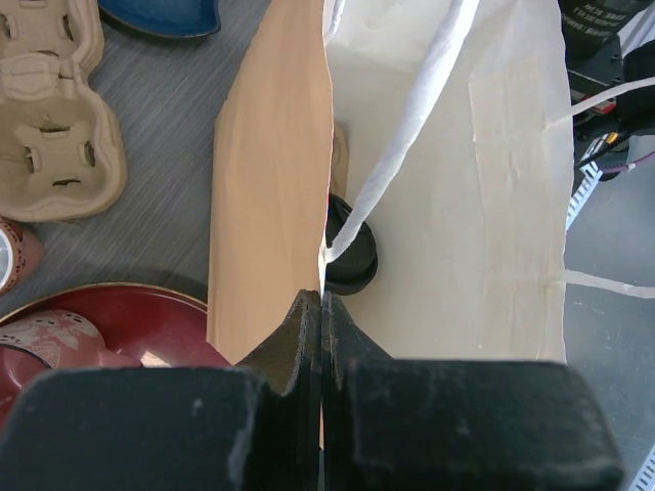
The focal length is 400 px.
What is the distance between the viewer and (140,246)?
1.253 feet

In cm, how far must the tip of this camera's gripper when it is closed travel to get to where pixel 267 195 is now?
6.5

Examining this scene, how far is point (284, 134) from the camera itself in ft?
0.552

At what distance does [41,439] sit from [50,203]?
0.340m

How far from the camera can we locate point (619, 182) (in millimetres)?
550

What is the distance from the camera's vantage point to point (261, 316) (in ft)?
0.638

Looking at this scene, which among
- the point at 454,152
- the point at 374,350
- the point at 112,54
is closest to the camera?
the point at 374,350

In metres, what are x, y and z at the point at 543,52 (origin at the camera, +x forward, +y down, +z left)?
(0.210, -0.103, -0.114)

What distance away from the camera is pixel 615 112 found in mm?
438

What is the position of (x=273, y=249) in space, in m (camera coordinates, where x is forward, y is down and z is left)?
(0.183, 0.001, 0.025)

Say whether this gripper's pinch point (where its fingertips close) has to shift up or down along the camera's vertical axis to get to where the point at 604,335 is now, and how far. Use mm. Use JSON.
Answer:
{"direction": "down", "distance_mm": 103}

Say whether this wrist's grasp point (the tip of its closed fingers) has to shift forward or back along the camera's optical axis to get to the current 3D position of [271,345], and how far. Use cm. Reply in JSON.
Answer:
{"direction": "back", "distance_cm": 5.8}

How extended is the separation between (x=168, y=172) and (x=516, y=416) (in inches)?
15.84

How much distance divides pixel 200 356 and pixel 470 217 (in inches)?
11.39

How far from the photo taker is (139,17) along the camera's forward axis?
0.349 meters

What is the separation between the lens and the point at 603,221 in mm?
544

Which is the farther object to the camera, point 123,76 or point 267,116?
point 123,76

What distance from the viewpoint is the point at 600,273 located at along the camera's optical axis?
1.792 ft

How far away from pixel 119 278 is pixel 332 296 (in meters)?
0.315

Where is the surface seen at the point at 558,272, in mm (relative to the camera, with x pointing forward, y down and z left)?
(203, 13, -117)

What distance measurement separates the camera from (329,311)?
11.7cm

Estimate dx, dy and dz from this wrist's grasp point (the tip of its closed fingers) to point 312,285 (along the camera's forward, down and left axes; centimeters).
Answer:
(-0.9, -0.5, 0.2)

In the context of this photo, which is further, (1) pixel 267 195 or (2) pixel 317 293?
(1) pixel 267 195

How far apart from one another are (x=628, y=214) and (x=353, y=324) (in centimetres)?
61.5

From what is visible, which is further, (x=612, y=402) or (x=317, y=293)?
(x=612, y=402)

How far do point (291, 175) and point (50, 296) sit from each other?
0.969 ft

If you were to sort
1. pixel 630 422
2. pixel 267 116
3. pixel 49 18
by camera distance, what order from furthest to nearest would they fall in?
1. pixel 630 422
2. pixel 49 18
3. pixel 267 116
